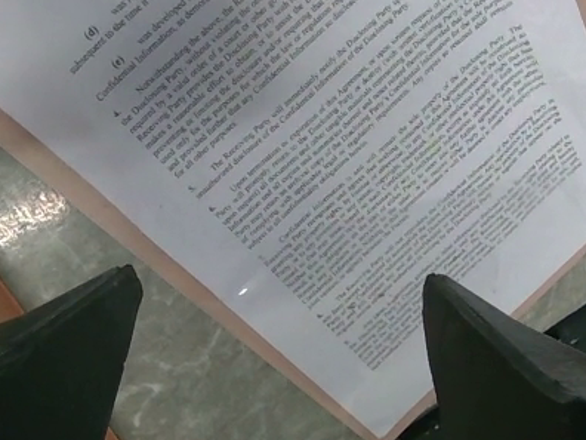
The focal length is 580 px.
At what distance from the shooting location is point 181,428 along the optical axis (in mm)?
284

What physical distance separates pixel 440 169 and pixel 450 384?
175mm

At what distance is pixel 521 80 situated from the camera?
11.01 inches

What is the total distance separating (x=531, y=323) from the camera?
35.2cm

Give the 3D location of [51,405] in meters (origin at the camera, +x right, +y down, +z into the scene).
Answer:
(-0.042, 0.032, 0.102)

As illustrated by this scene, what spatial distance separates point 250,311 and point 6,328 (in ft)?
0.575

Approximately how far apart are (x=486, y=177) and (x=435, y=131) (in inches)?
1.69

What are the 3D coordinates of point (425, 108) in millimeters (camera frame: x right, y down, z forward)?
(61, -51, 266)

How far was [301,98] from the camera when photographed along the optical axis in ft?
0.794

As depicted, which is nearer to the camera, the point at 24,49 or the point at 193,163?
the point at 24,49

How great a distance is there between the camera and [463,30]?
0.258 metres

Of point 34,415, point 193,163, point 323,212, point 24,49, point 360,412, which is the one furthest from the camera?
point 360,412

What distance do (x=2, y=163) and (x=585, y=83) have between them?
0.901 feet

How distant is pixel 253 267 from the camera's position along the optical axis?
10.42 inches

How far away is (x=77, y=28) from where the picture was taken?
0.202m

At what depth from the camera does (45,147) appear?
21.3 centimetres

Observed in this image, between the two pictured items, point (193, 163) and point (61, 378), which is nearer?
point (61, 378)

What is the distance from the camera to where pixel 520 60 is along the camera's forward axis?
275mm

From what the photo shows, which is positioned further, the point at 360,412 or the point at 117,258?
the point at 360,412

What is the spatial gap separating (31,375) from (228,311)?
17.6 centimetres

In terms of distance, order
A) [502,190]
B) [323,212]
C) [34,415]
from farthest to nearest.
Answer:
[502,190] > [323,212] > [34,415]

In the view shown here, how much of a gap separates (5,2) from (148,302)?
0.128 m

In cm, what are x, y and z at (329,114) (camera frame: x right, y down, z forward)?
(1.6, -4.5, 25.0)
